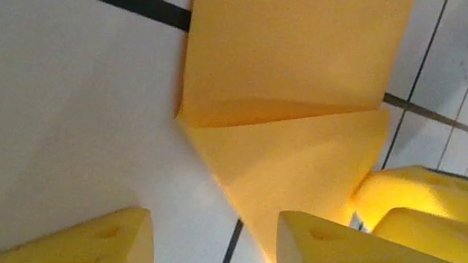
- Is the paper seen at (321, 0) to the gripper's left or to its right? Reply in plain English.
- In this image, the paper seen at (321, 0) sits on the gripper's right.
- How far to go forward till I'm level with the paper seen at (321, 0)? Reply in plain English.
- Along the gripper's pointing direction, the paper seen at (321, 0) lies ahead of the fingertips by 5 cm.
